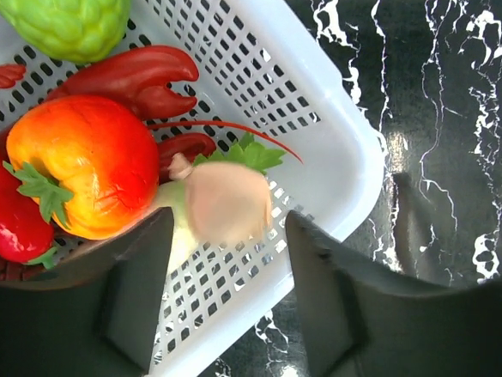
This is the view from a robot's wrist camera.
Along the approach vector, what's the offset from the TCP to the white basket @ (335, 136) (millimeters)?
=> About 44 mm along the axis.
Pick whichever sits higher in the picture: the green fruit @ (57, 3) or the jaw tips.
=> In the picture, the green fruit @ (57, 3) appears higher than the jaw tips.
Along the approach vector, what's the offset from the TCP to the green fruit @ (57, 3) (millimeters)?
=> About 91 mm along the axis.
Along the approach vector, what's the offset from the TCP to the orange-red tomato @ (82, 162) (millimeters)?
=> About 24 mm along the axis.
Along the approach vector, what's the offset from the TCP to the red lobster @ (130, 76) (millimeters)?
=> About 93 mm along the axis.
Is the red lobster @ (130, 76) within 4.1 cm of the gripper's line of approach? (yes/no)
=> No
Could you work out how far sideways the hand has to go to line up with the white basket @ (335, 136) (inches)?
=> Approximately 2.1 in right.
